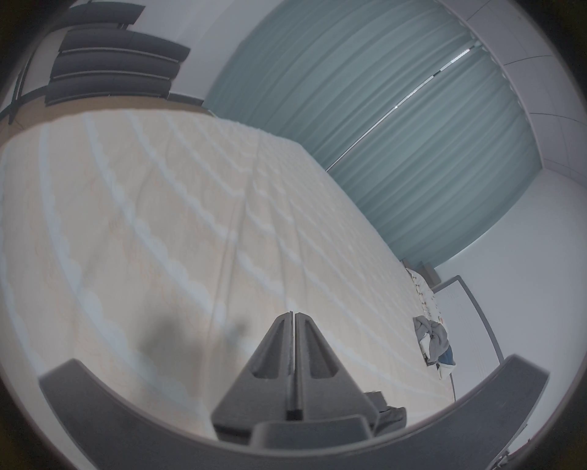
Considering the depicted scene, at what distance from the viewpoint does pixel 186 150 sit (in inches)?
8.55

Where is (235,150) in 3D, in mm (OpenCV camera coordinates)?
(-133, -201, 337)

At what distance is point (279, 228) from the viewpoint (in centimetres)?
27.5

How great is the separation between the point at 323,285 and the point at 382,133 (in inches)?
57.64

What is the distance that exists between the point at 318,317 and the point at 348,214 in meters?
0.65

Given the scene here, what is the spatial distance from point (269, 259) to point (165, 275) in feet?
0.42

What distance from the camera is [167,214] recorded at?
144 millimetres

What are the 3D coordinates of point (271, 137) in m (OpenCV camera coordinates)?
(-0.092, -0.452, 0.667)

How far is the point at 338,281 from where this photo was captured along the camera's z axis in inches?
12.33

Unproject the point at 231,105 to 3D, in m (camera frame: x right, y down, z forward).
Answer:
(-0.629, -1.357, 1.311)

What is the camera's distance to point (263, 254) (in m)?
0.21

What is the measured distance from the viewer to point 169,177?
168 millimetres

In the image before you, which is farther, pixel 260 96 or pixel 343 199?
pixel 260 96

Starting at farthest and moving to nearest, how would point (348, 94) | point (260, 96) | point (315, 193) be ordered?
point (260, 96), point (348, 94), point (315, 193)

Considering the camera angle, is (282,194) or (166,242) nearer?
(166,242)

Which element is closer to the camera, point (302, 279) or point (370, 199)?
point (302, 279)

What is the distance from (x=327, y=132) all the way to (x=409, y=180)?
86.3 centimetres

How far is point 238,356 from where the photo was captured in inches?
4.59

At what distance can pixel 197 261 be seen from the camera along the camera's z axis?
14.3 cm

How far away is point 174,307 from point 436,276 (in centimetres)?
217.8

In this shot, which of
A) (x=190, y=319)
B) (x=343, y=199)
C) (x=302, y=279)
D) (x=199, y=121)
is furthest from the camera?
(x=343, y=199)

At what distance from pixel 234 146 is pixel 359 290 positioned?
1.521ft

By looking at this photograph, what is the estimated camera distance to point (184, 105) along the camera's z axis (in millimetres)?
1173
